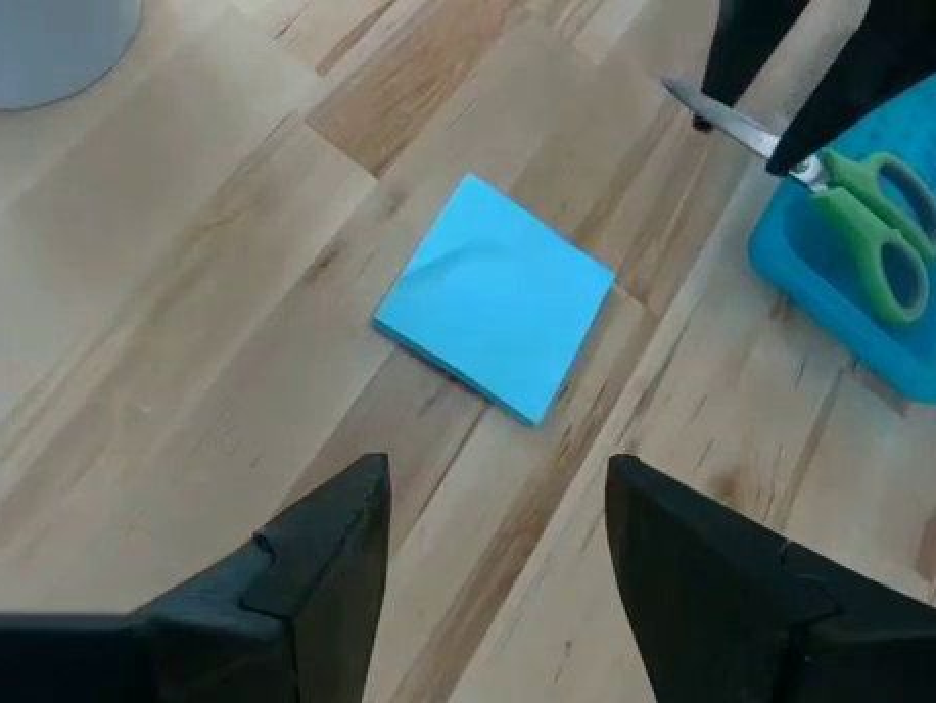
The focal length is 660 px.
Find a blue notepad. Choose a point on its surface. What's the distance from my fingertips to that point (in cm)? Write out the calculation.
Where the fingertips would meet: pixel (511, 490), depth: about 11.0 cm
Blue notepad: pixel (489, 307), depth: about 26.4 cm
Ahead = object depth - fingertip depth = 26.4 - 11.0 = 15.4 cm
Right of the fingertips: about 0.5 cm
Down from the fingertips: about -4.6 cm
Straight-line distance = sqrt(ahead^2 + right^2 + down^2) = sqrt(15.4^2 + 0.5^2 + (-4.6)^2) = 16.1 cm
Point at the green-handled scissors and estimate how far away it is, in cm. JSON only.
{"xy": [892, 236], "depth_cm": 31.0}
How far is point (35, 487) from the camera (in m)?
0.214
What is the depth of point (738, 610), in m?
0.068
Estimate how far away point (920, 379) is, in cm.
30.2
